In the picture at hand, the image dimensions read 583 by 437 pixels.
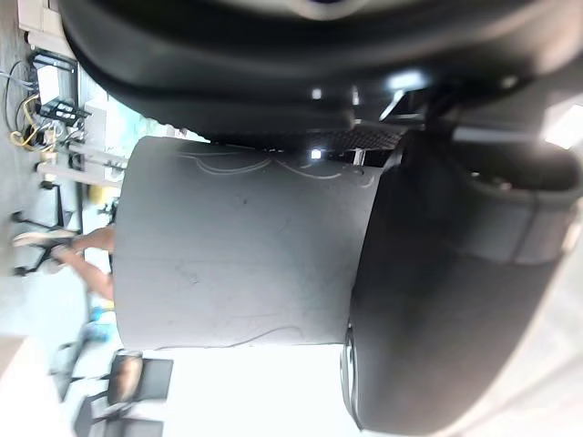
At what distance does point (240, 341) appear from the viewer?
74 mm

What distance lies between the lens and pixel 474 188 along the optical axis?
0.130 feet

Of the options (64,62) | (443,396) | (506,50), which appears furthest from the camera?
(64,62)

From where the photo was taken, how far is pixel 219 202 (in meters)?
0.068

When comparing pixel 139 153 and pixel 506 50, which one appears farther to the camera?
pixel 139 153

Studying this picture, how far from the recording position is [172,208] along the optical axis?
65mm

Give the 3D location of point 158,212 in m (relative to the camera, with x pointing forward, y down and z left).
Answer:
(0.065, -0.005, 0.035)

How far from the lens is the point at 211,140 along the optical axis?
76mm

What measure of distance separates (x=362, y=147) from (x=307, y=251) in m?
0.036

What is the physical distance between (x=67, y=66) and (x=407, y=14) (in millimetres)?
2205

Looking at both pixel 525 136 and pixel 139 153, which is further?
pixel 139 153

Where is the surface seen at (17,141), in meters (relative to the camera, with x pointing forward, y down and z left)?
(1.331, -0.458, 1.450)

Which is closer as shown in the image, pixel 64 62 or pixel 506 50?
pixel 506 50

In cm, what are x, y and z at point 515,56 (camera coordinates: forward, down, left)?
(3.9, -2.5, -3.1)

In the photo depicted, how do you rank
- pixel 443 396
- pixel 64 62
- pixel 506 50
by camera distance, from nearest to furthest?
pixel 506 50
pixel 443 396
pixel 64 62

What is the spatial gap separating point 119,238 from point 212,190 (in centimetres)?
2.4

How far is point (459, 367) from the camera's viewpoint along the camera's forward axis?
0.182 ft

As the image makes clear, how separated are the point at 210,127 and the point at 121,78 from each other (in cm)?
1.9

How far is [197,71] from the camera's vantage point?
4.6 cm

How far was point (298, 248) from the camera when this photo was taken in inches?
2.75

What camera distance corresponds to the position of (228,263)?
6.7 centimetres

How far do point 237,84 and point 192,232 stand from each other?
0.116 feet

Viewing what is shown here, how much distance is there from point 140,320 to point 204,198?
0.035 m
